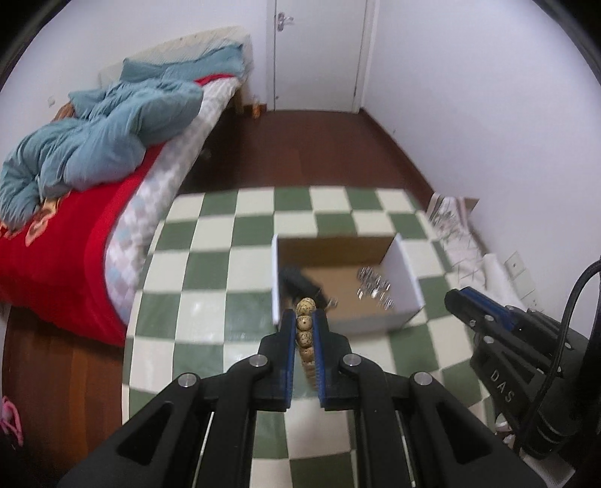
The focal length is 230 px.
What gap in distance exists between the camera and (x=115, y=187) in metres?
0.407

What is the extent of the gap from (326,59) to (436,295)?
7.402ft

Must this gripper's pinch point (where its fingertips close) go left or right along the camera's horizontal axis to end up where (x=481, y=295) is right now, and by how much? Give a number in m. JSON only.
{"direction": "right", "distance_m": 0.144}

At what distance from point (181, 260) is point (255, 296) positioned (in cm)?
15.4

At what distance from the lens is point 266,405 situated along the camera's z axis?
62mm

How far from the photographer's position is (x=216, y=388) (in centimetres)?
6.3

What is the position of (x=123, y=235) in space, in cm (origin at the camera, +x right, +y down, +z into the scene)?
(-36.7, -4.1, 36.5)

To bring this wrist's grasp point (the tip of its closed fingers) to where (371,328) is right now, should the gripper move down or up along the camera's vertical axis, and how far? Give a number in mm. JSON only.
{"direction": "down", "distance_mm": 63}

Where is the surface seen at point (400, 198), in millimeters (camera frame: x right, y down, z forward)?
(230, -132, 493)

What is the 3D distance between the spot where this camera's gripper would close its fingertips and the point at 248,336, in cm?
19.8

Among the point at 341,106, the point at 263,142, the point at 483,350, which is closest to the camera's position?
the point at 483,350

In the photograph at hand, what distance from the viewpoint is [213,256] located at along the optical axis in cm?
37.2

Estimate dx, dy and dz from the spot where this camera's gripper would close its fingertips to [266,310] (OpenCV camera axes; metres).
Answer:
(-0.052, 0.045, 0.191)

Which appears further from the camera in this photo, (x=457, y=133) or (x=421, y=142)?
(x=421, y=142)

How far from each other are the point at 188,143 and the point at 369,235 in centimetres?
67.7

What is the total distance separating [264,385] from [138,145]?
2.038 feet

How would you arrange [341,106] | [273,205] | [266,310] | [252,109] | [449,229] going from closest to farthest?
[266,310] → [273,205] → [449,229] → [252,109] → [341,106]

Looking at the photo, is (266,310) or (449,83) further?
(449,83)

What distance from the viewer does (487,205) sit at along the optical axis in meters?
0.762

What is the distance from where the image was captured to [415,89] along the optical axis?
1095 millimetres

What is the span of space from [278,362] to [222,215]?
401mm

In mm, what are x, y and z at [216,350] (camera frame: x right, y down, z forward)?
(-118, 131, 280)

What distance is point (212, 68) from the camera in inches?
49.93

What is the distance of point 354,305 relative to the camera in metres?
0.332

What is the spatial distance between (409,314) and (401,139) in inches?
63.36

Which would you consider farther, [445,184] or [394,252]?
[445,184]

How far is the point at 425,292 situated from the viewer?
34.9cm
